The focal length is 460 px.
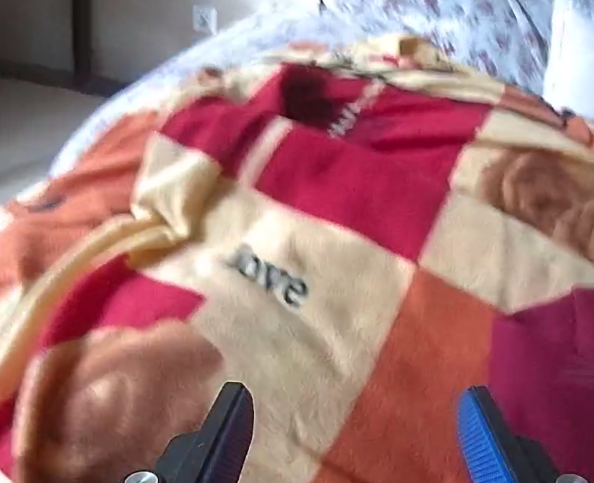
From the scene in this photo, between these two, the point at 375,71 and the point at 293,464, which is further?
the point at 375,71

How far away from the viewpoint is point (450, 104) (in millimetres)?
416

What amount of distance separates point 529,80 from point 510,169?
0.470 meters

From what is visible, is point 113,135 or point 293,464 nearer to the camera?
point 293,464

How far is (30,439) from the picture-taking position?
0.170 metres

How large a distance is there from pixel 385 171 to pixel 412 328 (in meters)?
0.108

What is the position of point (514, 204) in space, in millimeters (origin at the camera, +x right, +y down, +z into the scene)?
(168, -32, 332)

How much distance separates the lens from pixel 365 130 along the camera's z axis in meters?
0.402

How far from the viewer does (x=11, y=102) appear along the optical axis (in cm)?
151.1

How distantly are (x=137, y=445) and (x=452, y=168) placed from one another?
0.294 m

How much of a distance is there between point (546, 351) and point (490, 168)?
0.170 meters

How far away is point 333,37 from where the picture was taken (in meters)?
0.702

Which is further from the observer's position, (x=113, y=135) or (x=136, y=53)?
(x=136, y=53)

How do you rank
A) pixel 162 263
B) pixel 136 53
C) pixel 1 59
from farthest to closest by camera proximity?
pixel 1 59
pixel 136 53
pixel 162 263

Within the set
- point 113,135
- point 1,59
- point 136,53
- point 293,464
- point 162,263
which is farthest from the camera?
point 1,59

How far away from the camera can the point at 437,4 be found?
2.409ft

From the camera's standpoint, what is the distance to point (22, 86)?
5.248 ft

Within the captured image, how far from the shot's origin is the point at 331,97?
0.441 metres

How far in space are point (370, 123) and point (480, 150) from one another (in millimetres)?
106

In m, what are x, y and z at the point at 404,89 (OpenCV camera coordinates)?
(0.108, -0.161, 0.457)

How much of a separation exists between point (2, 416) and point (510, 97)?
54.6 cm

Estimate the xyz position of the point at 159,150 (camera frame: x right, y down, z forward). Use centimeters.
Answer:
(-10.0, -6.6, 32.0)

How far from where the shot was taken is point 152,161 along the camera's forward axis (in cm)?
31.8
